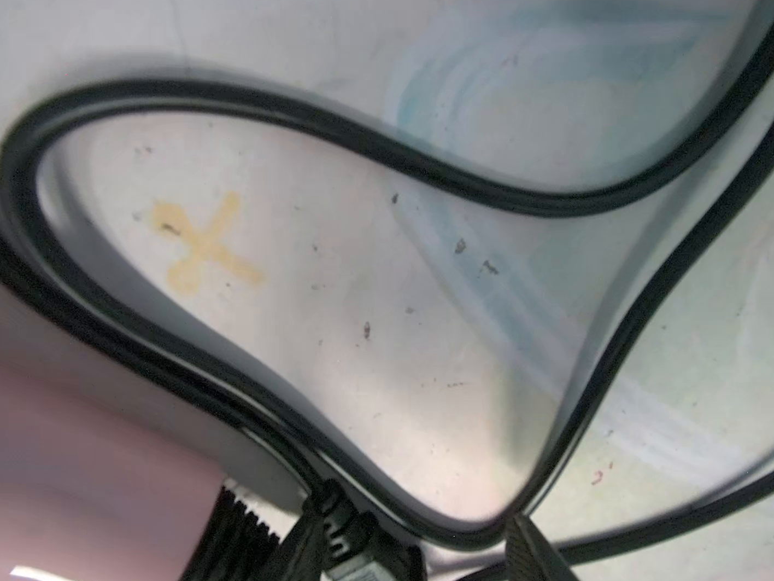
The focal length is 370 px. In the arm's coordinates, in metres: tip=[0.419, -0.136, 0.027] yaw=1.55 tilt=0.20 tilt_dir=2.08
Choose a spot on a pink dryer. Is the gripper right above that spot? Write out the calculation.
Pink dryer: at (17, 470)
Going straight down, the gripper lands at: (409, 479)
Gap right in the image ≈ -0.075 m
Gap up in the image ≈ 0.032 m
Image right, in the arm's axes = (cos(yaw), sin(yaw)) = (cos(1.55), sin(1.55)) = (0.021, 1.000)
Image up, in the arm's axes = (-sin(yaw), cos(yaw)) = (-1.000, 0.021)
Move = gap right * image right + gap up * image up = -0.075 * (0.021, 1.000) + 0.032 * (-1.000, 0.021) = (-0.034, -0.074) m
Target = tip + move = (0.419, -0.136) + (-0.034, -0.074) = (0.385, -0.210) m
Distance to move = sqrt((-0.034)^2 + (-0.074)^2) = 0.081 m
Lined up (within 0.02 m)? 0.081 >= 0.02, so no
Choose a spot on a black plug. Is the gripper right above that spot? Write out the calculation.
Black plug: at (357, 572)
Going straight down, the gripper lands at: (409, 479)
Gap right in the image ≈ -0.016 m
Gap up in the image ≈ -0.013 m
Image right, in the arm's axes = (cos(yaw), sin(yaw)) = (cos(1.55), sin(1.55)) = (0.021, 1.000)
Image up, in the arm's axes = (-sin(yaw), cos(yaw)) = (-1.000, 0.021)
Move = gap right * image right + gap up * image up = -0.016 * (0.021, 1.000) + (-0.013) * (-1.000, 0.021) = (0.013, -0.016) m
Target = tip + move = (0.419, -0.136) + (0.013, -0.016) = (0.432, -0.152) m
Distance to move = sqrt(0.013^2 + (-0.016)^2) = 0.021 m
Lined up (within 0.02 m)? 0.021 >= 0.02, so no
